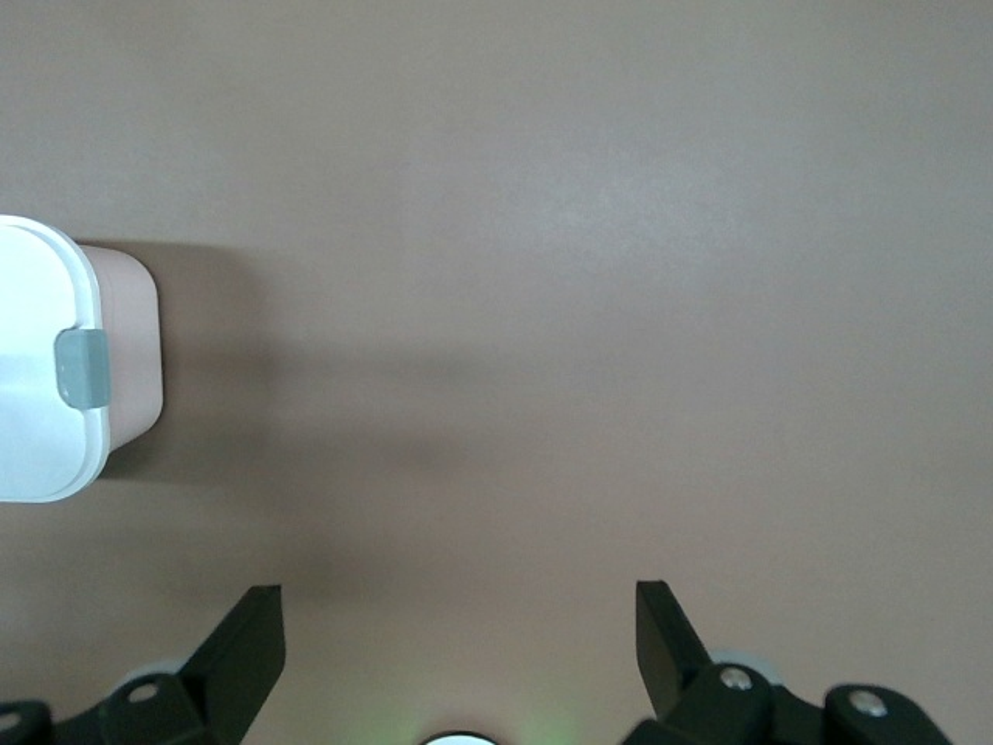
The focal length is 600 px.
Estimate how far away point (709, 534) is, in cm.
65.6
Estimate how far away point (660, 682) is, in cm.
13.3
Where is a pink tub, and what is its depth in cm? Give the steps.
Location: (132, 357)
Opposite edges: (81, 247), (81, 489)
Size in the image = 489 - 247 = 242 px
Actual size ≈ 20.3 cm
Depth = focal length · actual size / size in the image = 600 · 20.3 / 242 = 50.3 cm
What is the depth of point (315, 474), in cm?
65.7
